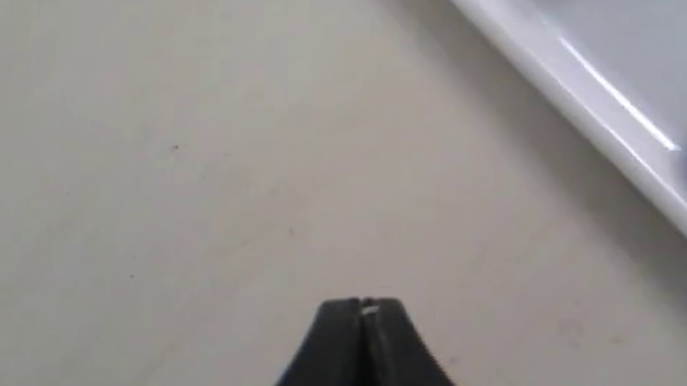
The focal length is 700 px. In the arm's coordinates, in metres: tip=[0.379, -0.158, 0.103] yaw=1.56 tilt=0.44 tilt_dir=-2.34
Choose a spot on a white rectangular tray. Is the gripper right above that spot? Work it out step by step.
White rectangular tray: at (649, 36)
Spot straight below the gripper: (478, 238)
Gap right in the picture ≈ 0.051 m
Gap up in the picture ≈ 0.066 m
Picture right, in the arm's axes = (cos(yaw), sin(yaw)) = (cos(1.56), sin(1.56)) = (0.011, 1.000)
Picture up, in the arm's axes = (-sin(yaw), cos(yaw)) = (-1.000, 0.011)
Move = gap right · picture right + gap up · picture up = 0.051 · (0.011, 1.000) + 0.066 · (-1.000, 0.011) = (-0.065, 0.052) m
New position = tip + move = (0.379, -0.158) + (-0.065, 0.052) = (0.314, -0.106) m
Distance to move = √((-0.065)² + 0.052²) = 0.083 m
Lined up (within 0.02 m)? 0.083 ≥ 0.02, so no
